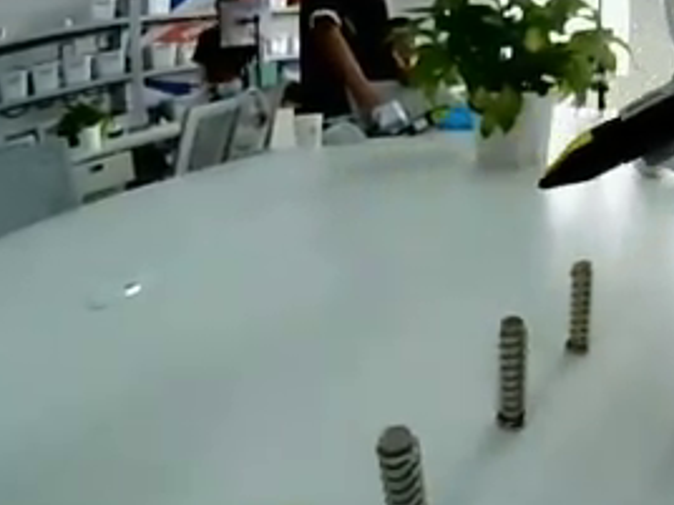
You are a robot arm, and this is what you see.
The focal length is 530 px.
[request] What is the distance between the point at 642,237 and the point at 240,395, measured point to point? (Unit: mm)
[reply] 419
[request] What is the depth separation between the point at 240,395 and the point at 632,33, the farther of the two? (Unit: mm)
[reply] 4237
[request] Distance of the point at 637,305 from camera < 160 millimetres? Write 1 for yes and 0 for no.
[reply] 0
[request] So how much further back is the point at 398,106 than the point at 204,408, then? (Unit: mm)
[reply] 1108
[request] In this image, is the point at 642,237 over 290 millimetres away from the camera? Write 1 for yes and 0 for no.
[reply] 1
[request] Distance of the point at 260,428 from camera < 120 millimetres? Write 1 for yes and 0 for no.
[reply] 0
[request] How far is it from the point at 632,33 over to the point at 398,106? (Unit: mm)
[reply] 4589
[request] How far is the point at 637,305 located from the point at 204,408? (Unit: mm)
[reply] 310
